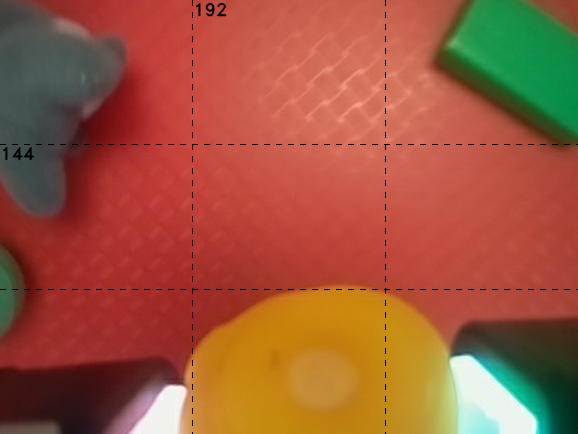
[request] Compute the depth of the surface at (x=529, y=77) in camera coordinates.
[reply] About 6.0in from the camera.
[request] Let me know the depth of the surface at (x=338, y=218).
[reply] It's 6.7in away.
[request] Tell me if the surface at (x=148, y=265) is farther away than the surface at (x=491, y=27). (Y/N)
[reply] Y
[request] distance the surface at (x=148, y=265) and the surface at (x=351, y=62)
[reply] Best guess: 4.2in.
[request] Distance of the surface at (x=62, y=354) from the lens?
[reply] About 7.0in from the camera.
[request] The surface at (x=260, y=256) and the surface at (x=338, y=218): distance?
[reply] roughly 1.3in
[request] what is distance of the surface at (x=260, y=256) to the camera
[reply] 6.8in from the camera.
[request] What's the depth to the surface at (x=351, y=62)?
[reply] Somewhere near 6.6in.
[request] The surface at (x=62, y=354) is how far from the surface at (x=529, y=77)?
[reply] The distance is about 7.9in.
